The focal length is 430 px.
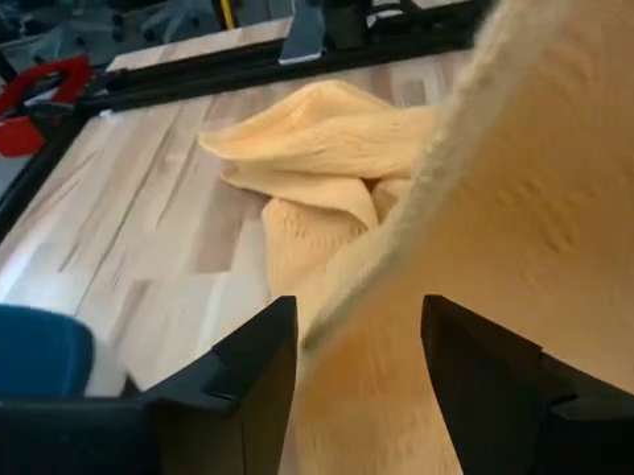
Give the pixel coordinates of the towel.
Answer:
(543,210)

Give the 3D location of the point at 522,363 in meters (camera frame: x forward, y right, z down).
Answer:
(0.068, 0.033, 0.020)

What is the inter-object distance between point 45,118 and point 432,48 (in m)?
0.501

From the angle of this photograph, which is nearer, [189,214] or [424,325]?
[424,325]

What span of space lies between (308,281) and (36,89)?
2.632 meters

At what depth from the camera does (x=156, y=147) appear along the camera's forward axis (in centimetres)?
49.1

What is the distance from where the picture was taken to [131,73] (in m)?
0.599

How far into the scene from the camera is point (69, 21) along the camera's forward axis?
2864mm

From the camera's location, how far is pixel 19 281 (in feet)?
1.288

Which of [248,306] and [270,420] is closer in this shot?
[270,420]

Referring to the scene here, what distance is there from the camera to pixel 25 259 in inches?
16.25

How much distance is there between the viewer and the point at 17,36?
2.876m

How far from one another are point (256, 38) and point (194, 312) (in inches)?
17.32

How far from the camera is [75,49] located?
2.808 meters

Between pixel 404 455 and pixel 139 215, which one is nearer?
pixel 404 455

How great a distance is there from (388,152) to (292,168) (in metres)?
0.084

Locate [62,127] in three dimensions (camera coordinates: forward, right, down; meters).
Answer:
(0.553, -0.334, -0.145)

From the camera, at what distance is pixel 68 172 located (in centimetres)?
50.2
